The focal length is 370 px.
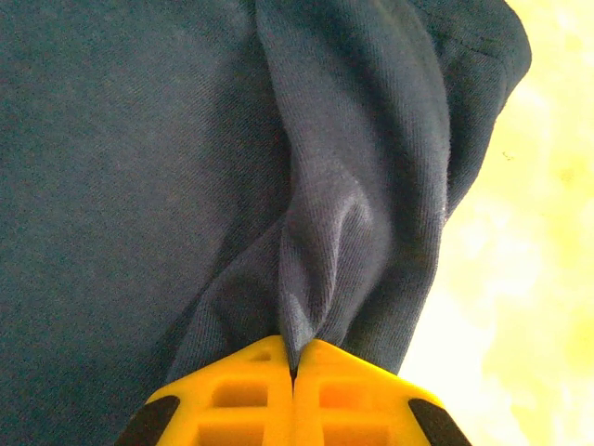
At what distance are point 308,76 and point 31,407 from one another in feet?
0.343

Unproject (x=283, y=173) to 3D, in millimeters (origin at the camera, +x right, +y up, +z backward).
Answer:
(-2, 15, -104)

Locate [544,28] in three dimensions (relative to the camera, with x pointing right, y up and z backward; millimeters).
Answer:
(117, 91, -166)

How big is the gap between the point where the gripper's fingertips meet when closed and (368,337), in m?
0.021

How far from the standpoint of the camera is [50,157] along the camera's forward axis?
8.7 cm

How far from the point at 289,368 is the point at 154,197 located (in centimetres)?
5.3

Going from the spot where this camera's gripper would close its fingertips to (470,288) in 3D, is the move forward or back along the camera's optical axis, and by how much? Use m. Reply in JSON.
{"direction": "forward", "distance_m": 0.031}

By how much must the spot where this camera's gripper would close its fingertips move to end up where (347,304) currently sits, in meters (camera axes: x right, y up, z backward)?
(0.014, 0.014, 0.000)

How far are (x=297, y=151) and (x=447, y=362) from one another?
0.269 ft

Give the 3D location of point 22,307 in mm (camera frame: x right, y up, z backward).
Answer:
(-59, -18, -80)

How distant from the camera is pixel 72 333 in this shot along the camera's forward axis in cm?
8.2

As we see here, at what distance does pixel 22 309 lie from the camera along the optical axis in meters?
0.080

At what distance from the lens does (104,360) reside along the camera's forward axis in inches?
3.28

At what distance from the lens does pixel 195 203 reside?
9.6 centimetres

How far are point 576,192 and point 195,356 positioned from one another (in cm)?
16.5

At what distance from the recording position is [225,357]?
0.080 m

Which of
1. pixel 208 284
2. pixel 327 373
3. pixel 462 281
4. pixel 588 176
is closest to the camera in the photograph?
pixel 327 373

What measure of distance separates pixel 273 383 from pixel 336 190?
0.153ft

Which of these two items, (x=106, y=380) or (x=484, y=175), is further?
(x=484, y=175)

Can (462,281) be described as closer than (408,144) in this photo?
No

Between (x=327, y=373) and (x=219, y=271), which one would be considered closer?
(x=327, y=373)

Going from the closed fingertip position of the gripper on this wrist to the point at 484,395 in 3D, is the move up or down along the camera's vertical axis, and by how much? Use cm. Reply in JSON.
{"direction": "down", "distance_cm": 2.1}

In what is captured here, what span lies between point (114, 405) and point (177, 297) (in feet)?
0.090

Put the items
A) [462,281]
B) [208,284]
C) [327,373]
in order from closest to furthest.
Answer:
[327,373] < [208,284] < [462,281]

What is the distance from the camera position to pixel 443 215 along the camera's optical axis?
0.103 meters

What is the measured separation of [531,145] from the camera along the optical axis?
0.149 m

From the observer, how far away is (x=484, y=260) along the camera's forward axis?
0.129 meters
